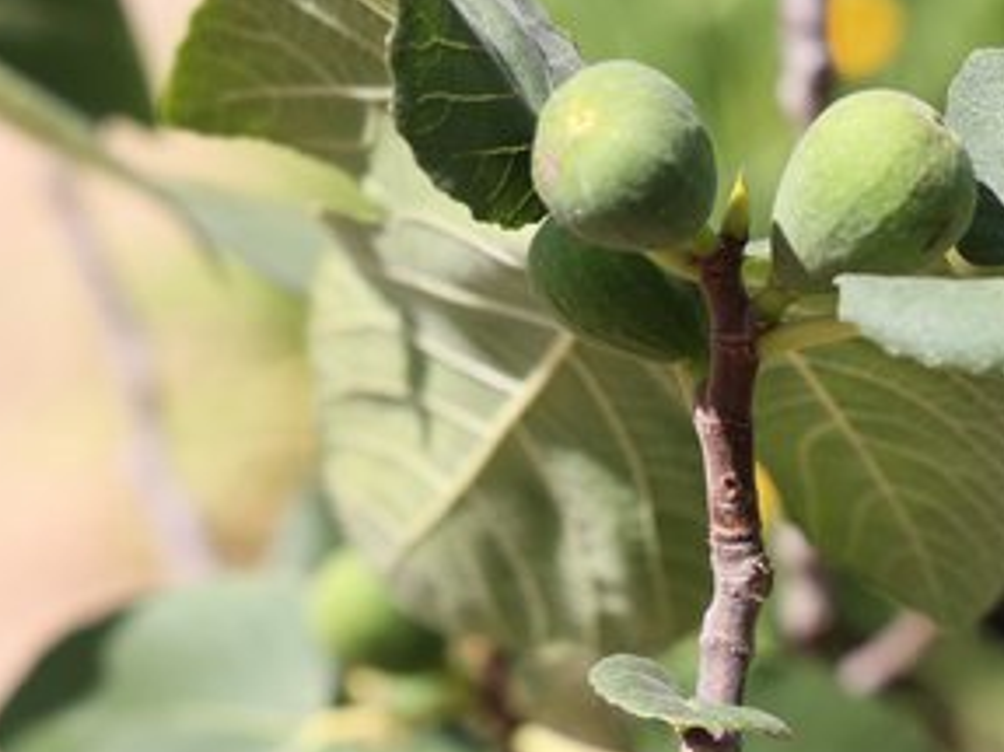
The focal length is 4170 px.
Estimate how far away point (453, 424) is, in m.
0.692
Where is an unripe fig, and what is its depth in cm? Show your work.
Position in the image: (869, 190)
Opposite edges: (774, 267), (949, 131)
Span in pixels = √((949 − 774)² + (267 − 131)²) = 222 px
Physical span ≈ 3.0 cm
Depth = focal length × physical span ÷ span in pixels = 4170 × 3.0 ÷ 222 = 56.4 cm
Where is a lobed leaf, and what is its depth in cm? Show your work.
Position in the image: (502, 445)
Opposite edges: (334, 222), (666, 641)
Span in pixels = √((666 − 334)² + (641 − 222)²) = 535 px
Physical span ≈ 8.9 cm
Depth = focal length × physical span ÷ span in pixels = 4170 × 8.9 ÷ 535 = 69.4 cm
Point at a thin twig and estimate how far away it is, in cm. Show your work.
Position in the image: (134, 389)
Opposite edges: (64, 169), (197, 578)
Span in pixels = √((197 − 64)² + (578 − 169)²) = 430 px
Physical span ≈ 10.6 cm
Depth = focal length × physical span ÷ span in pixels = 4170 × 10.6 ÷ 430 = 102.8 cm
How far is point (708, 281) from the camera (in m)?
0.593
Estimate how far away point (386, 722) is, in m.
0.829
